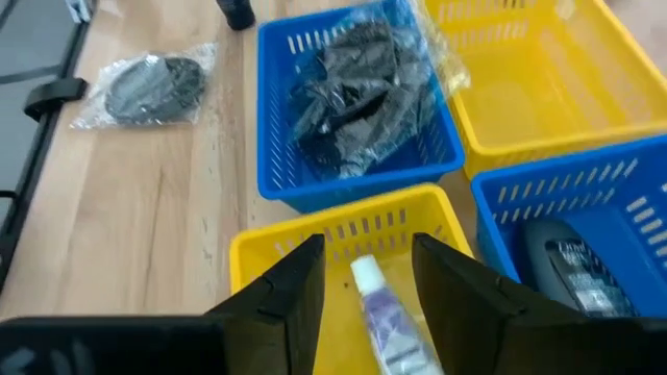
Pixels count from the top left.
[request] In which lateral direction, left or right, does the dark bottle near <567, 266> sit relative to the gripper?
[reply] Right
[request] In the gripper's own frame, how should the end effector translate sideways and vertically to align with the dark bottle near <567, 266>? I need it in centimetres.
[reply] Right by 10.6 cm and down by 4.0 cm
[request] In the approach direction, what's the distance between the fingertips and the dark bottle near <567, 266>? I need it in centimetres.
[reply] 4.7 cm
